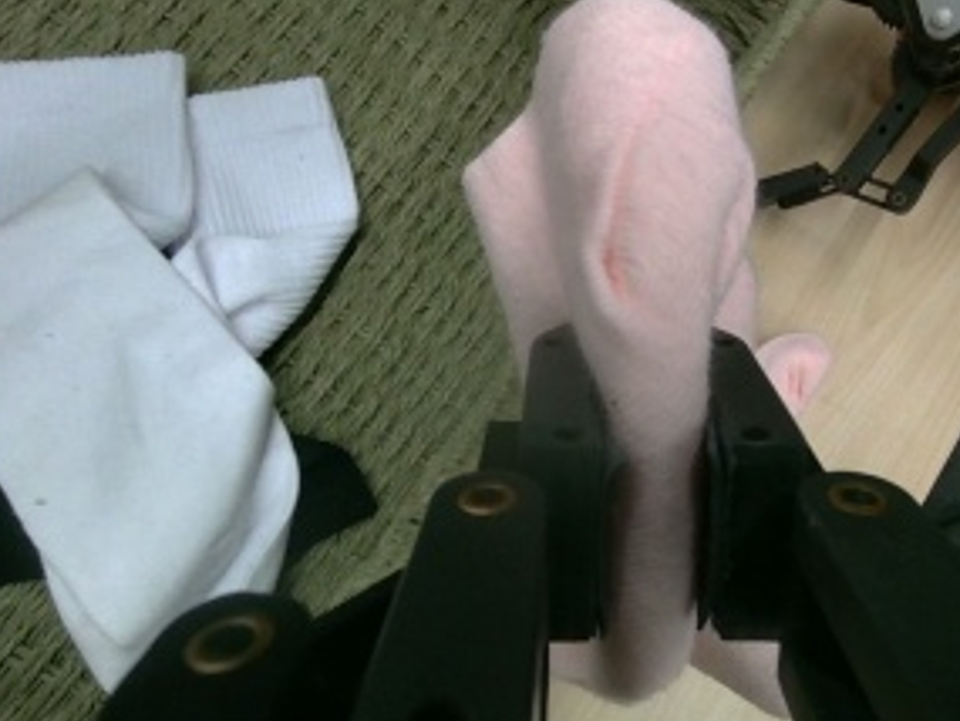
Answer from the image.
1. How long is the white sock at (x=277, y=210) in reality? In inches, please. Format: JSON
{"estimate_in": 4.0}
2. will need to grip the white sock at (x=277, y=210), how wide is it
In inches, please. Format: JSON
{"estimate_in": 2.2}
